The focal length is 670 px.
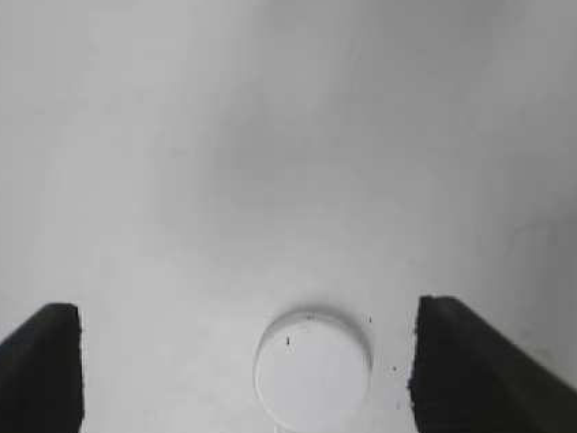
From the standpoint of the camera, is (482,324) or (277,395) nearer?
(482,324)

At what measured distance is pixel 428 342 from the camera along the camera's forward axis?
0.112 m

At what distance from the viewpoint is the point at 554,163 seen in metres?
0.213

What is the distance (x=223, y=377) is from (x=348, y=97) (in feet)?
0.333

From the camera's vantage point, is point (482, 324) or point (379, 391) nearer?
point (482, 324)

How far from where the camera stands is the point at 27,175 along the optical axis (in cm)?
22.1

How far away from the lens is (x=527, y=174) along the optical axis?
0.214 metres

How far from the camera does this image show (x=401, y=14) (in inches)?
8.29

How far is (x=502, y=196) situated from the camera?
0.215m

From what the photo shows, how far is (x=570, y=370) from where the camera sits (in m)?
0.220

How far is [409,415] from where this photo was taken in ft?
0.732

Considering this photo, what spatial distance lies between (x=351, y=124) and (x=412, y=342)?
0.241 ft

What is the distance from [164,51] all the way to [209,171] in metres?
0.041

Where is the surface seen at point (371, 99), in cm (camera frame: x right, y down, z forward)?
(2.6, -3.7, 21.4)

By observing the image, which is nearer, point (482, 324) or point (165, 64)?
point (482, 324)

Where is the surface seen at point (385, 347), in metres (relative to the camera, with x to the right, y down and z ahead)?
(0.032, 0.043, 0.222)

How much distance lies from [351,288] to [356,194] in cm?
3.1

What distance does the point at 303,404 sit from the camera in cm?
21.9

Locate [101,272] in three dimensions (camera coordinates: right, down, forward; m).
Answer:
(-0.063, 0.019, 0.223)

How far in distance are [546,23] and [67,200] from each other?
162 mm

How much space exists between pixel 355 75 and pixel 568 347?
10.9cm
